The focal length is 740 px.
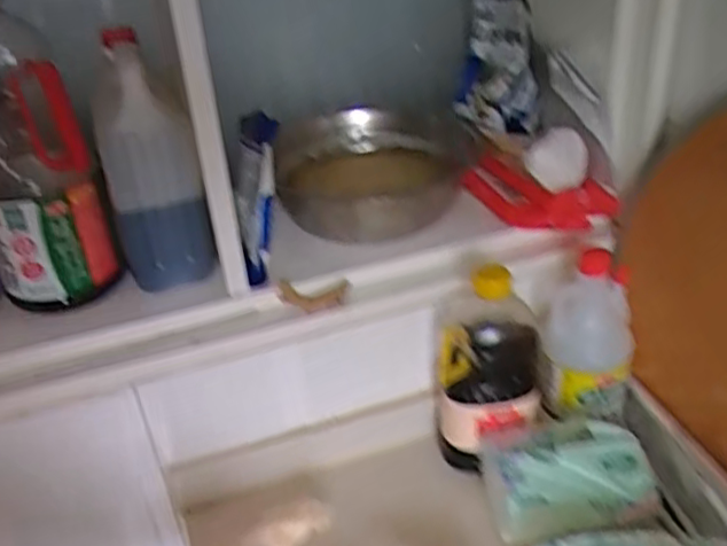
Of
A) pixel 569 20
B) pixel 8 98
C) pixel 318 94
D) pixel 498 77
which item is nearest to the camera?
pixel 8 98

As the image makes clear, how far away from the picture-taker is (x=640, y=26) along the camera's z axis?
0.682 meters

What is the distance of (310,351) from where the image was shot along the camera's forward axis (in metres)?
0.718

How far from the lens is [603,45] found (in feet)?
2.309

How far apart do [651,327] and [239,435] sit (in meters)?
0.429

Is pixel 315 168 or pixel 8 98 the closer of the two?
pixel 8 98

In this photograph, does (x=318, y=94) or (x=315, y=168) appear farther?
(x=318, y=94)

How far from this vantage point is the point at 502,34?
2.758 feet

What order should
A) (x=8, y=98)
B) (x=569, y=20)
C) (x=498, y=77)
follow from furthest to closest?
(x=498, y=77), (x=569, y=20), (x=8, y=98)

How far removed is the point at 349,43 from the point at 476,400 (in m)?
0.555

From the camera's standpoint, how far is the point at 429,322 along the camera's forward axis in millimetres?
742

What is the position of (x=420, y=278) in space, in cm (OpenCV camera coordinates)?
(5.7, 0.5, 73.6)

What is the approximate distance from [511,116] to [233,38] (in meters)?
0.360

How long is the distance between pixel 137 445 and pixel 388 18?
0.641m

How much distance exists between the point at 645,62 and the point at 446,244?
0.834ft

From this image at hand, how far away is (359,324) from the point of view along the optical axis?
72.0 cm

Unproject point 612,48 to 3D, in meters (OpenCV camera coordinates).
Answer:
(0.236, -0.212, 0.700)

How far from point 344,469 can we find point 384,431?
0.189 feet

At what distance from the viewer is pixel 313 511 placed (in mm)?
701

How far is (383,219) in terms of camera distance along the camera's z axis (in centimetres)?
74.9

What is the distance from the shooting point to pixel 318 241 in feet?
2.468

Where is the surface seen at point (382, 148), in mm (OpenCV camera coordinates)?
(23, -150, 889)

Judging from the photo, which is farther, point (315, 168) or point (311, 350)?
point (315, 168)
